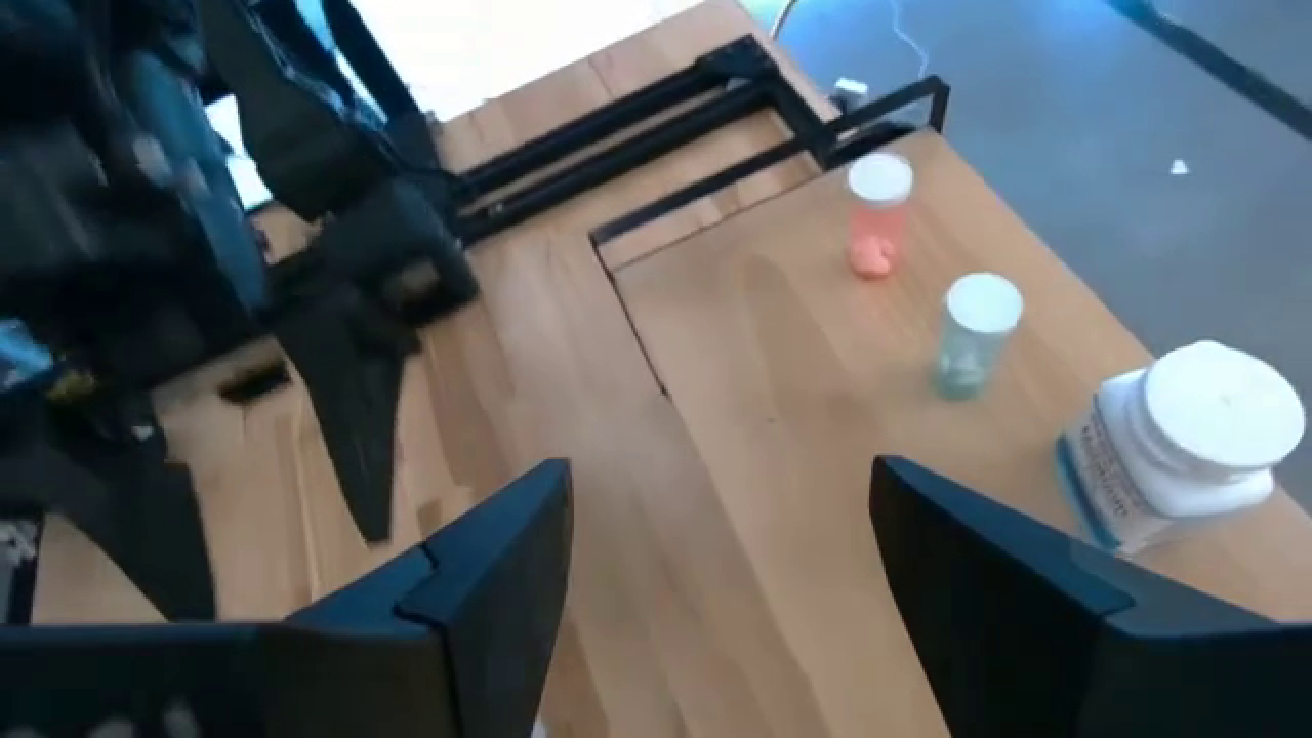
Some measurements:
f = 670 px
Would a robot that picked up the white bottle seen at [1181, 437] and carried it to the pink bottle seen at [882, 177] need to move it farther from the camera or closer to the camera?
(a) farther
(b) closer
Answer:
(a) farther
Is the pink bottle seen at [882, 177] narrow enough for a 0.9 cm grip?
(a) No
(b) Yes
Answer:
(a) No
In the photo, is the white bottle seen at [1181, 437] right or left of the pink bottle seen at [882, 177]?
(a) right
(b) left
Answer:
(a) right
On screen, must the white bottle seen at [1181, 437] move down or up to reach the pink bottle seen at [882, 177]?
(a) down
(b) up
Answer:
(b) up
